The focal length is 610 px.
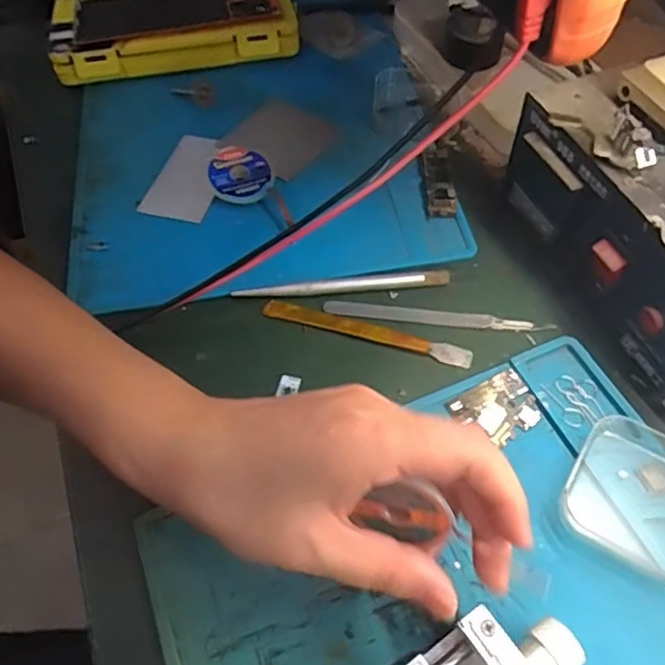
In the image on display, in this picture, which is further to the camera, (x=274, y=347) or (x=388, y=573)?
(x=274, y=347)

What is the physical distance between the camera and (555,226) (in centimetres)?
33.3

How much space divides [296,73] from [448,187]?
0.170 meters

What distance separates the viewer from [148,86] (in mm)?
485

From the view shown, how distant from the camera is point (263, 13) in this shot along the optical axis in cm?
48.2

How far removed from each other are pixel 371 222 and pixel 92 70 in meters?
0.255

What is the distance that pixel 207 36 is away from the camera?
0.474 m

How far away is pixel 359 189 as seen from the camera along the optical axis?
305 mm

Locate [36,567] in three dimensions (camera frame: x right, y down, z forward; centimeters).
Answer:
(-49.3, 39.1, 104.2)

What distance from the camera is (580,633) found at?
0.844ft

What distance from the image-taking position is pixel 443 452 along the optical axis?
8.52 inches

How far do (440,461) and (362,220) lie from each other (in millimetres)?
220

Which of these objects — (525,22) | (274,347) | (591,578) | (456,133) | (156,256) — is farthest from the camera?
(456,133)

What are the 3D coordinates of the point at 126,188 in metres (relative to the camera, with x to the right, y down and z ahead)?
(-0.140, -0.098, 0.421)

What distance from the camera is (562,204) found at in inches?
12.71

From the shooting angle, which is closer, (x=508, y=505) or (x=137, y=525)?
(x=508, y=505)

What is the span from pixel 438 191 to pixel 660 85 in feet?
0.462

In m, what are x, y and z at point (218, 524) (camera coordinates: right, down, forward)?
(-0.042, 0.071, 0.228)

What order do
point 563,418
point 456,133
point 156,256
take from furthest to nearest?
point 456,133 > point 156,256 > point 563,418

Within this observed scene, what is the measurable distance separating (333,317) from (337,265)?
4.6cm

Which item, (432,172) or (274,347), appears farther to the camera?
(432,172)

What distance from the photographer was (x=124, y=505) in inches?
11.74

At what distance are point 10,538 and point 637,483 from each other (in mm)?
1067
